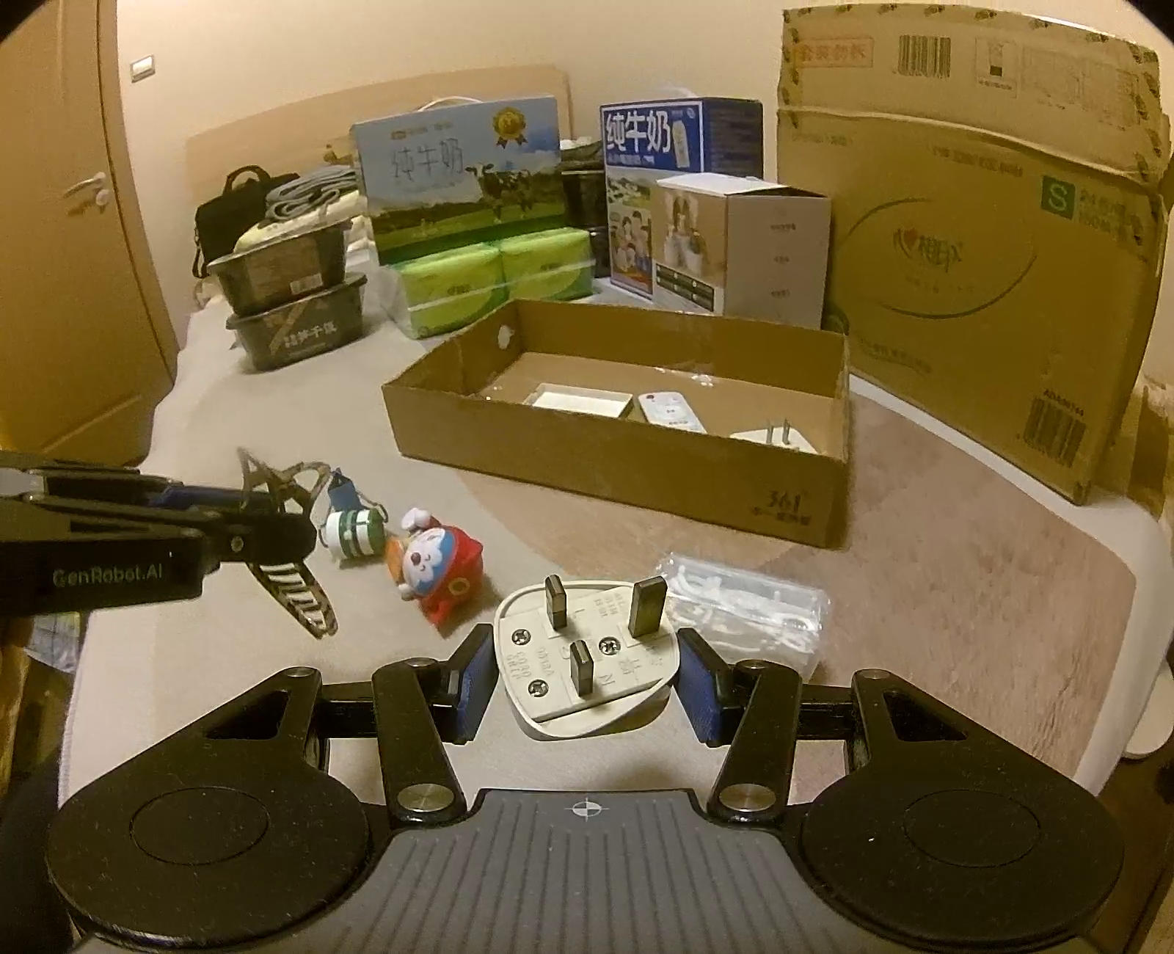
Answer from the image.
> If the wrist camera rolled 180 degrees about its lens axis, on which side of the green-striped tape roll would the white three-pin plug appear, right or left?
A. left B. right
A
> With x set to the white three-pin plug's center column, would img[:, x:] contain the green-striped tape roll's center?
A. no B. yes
A
